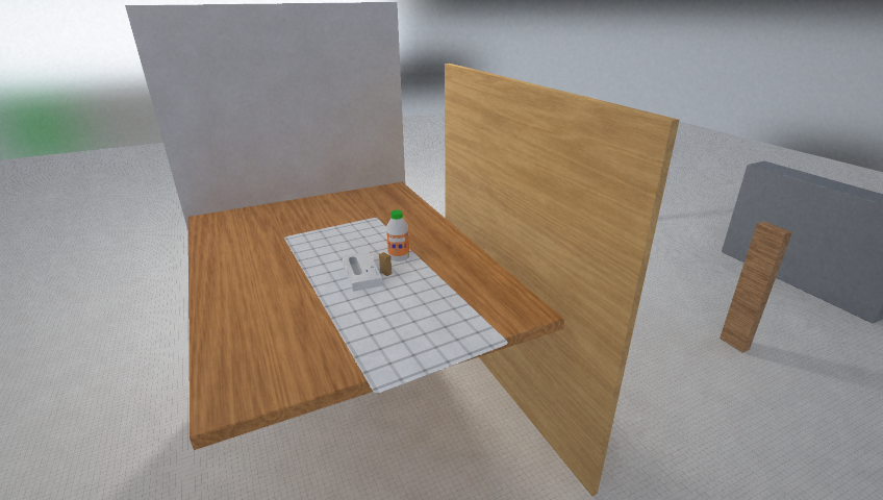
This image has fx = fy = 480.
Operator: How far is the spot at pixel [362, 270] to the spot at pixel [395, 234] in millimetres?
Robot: ~122 millimeters
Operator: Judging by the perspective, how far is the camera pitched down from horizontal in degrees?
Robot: ~28°
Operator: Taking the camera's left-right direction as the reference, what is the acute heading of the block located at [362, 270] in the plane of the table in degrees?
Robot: ~70°
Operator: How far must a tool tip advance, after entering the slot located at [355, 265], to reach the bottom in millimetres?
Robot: ~20 millimeters
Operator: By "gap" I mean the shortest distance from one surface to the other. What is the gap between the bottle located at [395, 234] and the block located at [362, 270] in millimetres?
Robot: ~47 millimeters
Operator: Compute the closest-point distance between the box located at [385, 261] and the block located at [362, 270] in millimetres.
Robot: ~9 millimeters
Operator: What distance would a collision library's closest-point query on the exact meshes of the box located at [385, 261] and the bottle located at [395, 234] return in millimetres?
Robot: ~51 millimeters
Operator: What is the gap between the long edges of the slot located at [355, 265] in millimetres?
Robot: ~20 millimeters
